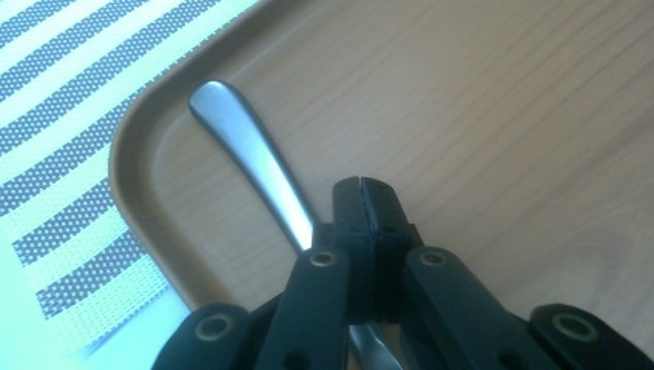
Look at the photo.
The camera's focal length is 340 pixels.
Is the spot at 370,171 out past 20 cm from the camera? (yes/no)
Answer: No
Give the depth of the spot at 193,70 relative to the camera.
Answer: I'd say 12.1 cm.
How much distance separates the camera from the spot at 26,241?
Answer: 12.0 cm from the camera.
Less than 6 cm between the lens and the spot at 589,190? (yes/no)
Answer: No
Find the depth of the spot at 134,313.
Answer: 11.3 cm.
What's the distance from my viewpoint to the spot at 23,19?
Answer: It's roughly 14.3 cm from the lens.
